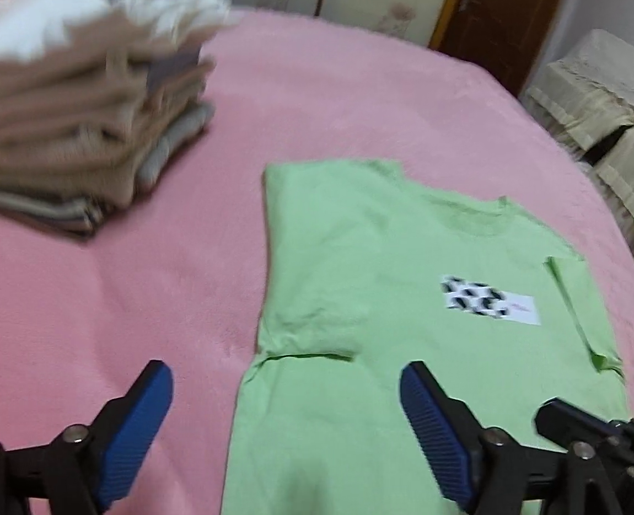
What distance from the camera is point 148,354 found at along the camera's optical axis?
0.210m

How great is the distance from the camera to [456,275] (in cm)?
32.7

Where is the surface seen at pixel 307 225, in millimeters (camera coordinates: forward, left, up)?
(312, 8, 29)

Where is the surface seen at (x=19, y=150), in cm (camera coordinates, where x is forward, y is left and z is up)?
(22.5, 28.9, 11.3)

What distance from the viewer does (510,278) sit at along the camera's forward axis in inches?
13.77

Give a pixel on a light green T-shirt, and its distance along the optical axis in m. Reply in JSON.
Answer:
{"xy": [394, 289], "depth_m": 0.293}

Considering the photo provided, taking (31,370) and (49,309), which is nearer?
(31,370)

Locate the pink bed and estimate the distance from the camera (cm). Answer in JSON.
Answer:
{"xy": [36, 289], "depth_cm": 21.2}

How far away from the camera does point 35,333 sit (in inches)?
7.44

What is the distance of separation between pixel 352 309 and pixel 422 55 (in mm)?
1246

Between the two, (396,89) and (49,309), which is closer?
(49,309)

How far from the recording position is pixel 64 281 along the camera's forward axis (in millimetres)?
227

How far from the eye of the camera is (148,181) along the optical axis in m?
0.294

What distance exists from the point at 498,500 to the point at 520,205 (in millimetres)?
526

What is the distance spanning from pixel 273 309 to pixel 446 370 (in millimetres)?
150

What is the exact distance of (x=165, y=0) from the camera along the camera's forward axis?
21.3 centimetres

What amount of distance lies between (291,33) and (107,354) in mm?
1053

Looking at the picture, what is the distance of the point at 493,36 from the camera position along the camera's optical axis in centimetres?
208.6

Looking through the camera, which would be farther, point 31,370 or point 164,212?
point 164,212
